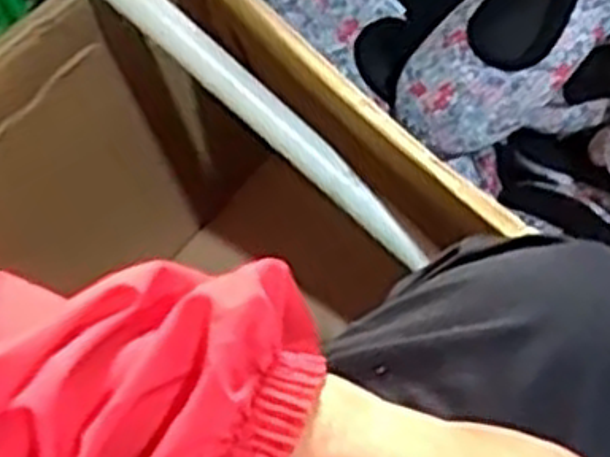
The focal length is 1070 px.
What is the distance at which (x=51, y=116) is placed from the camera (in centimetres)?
72.0

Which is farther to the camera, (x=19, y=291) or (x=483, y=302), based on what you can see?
(x=483, y=302)

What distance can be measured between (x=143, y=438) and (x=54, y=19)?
1.328 feet

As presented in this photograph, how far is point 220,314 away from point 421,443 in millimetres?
71

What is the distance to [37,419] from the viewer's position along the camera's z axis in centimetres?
30.6

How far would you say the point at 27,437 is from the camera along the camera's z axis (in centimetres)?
31.3

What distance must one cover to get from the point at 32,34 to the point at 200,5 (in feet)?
0.353

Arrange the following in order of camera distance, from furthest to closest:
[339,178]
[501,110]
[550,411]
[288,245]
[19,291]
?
[288,245] > [501,110] > [339,178] > [550,411] > [19,291]

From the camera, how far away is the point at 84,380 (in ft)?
1.033

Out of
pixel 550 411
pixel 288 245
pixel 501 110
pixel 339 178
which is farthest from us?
pixel 288 245

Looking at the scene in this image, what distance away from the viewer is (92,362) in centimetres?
31.8

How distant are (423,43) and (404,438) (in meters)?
0.556

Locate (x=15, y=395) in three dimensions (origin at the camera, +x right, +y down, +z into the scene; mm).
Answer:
(-78, 46, 310)

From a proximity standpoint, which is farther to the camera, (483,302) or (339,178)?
(339,178)

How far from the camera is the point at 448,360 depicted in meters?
0.406

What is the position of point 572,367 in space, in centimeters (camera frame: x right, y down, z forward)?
(10.1, 5.3, 39.7)

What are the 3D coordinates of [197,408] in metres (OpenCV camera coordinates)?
(-0.029, 0.050, 0.306)

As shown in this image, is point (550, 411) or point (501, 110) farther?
point (501, 110)

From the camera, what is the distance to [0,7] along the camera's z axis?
2.320ft

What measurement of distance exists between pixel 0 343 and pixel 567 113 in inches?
23.48

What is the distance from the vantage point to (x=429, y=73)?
81.6cm

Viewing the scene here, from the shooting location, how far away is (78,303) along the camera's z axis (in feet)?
1.080

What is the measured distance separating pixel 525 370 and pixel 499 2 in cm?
47.6
